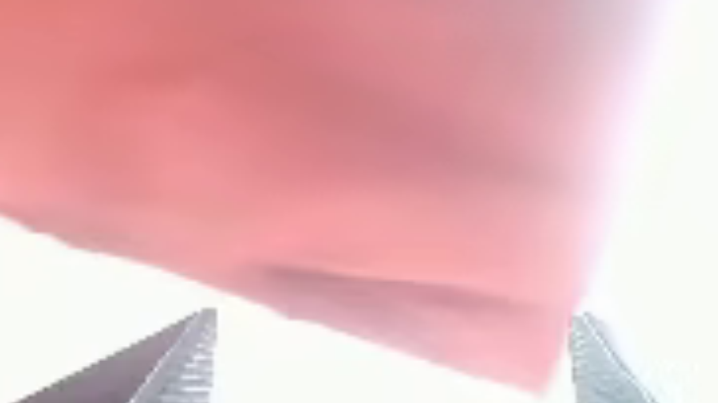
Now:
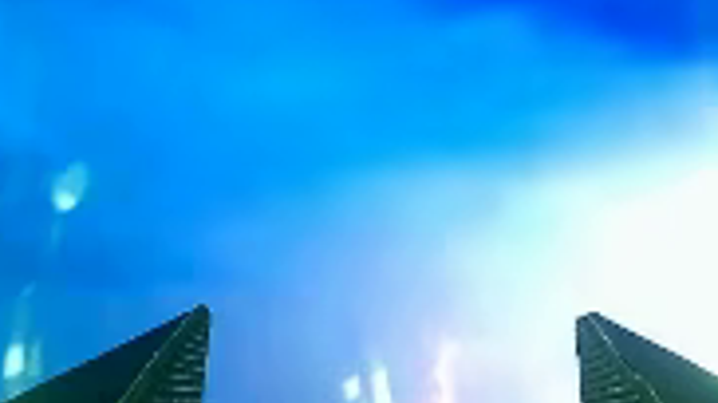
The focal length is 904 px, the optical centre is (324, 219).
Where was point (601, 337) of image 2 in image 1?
on the gripper
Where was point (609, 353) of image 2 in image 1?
on the gripper
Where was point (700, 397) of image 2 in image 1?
on the gripper
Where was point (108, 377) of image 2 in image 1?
on the gripper
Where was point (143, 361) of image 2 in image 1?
on the gripper
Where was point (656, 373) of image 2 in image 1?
on the gripper
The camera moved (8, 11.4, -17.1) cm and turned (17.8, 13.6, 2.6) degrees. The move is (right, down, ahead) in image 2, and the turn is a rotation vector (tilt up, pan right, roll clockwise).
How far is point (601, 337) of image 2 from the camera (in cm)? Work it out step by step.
Match in image 1: it moves with the camera, so can't triangulate
Estimated depth ≈ 15.9 cm
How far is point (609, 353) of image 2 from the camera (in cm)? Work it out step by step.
Match in image 1: it moves with the camera, so can't triangulate
Estimated depth ≈ 15.2 cm
